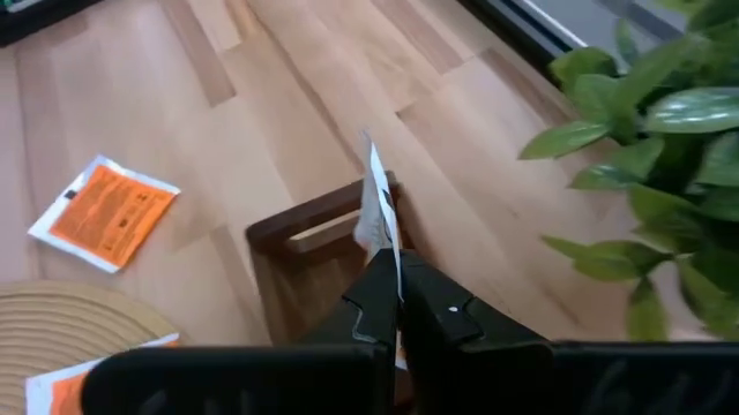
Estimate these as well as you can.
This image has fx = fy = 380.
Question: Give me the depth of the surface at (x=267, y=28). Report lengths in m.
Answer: 0.314 m

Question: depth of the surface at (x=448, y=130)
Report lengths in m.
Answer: 0.244 m

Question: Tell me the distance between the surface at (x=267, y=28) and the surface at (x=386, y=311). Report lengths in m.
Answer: 0.310 m

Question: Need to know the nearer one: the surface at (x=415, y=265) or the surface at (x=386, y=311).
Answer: the surface at (x=386, y=311)

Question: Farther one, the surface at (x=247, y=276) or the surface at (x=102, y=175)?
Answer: the surface at (x=102, y=175)

